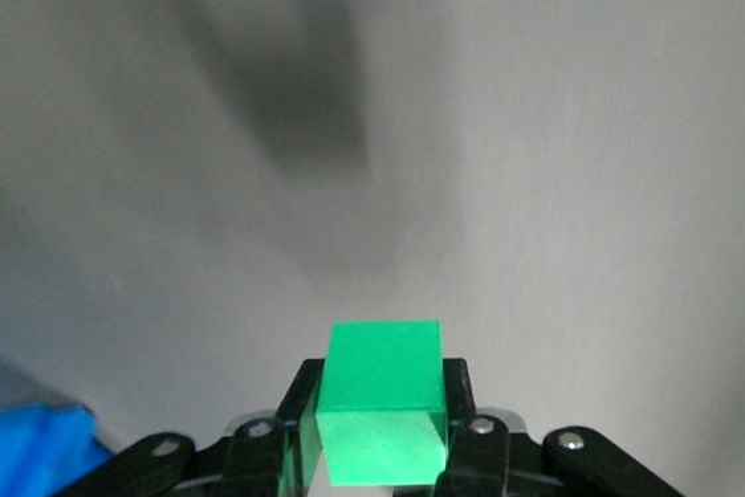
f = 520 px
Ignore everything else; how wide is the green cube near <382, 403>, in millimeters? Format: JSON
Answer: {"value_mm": 33}
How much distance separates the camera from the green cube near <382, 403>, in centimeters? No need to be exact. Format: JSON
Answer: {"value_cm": 14}
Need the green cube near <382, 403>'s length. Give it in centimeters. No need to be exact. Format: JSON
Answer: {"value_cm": 5}
